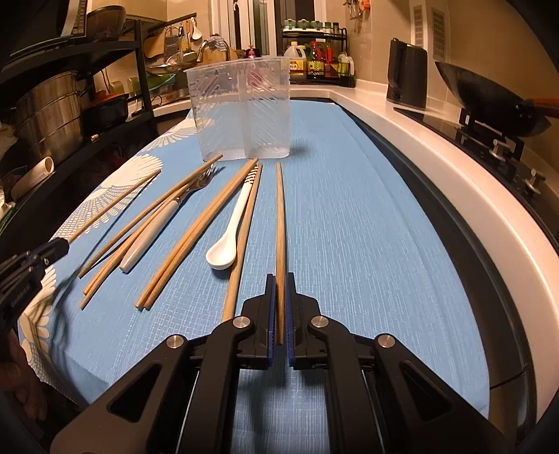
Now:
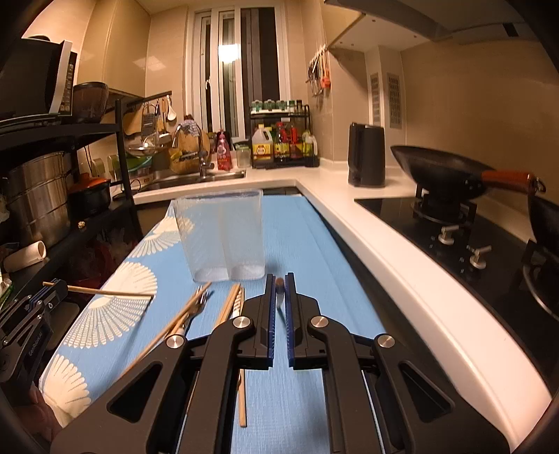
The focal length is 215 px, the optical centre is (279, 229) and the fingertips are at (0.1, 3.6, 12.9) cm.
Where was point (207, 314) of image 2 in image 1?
[211, 187]
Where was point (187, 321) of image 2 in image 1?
[186, 193]
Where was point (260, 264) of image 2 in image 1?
[284, 146]
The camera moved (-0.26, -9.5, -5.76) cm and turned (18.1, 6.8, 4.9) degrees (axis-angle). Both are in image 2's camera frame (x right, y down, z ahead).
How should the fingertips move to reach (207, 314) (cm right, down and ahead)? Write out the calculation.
Match in image 1: (211, 187)
Lens distortion: too large to triangulate
Depth by eye ≈ 30.0 cm
Right of the camera ≈ -11.1 cm
Down from the camera ≈ 13.2 cm
From the fingertips = (right, down, depth) - fingertips = (-11.1, 13.2, 30.0) - (0.1, 3.6, 12.9) = (-11.2, 9.6, 17.1) cm
If I closed now, would that point be between the fingertips? no
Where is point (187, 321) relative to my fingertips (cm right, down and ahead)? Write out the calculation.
Match in image 1: (186, 193)
Lens distortion: too large to triangulate
Depth by eye ≈ 28.2 cm
Right of the camera ≈ -13.9 cm
Down from the camera ≈ 13.9 cm
From the fingertips = (right, down, depth) - fingertips = (-13.9, 13.9, 28.2) - (0.1, 3.6, 12.9) = (-14.0, 10.3, 15.3) cm
If I closed now, would that point be between the fingertips? no
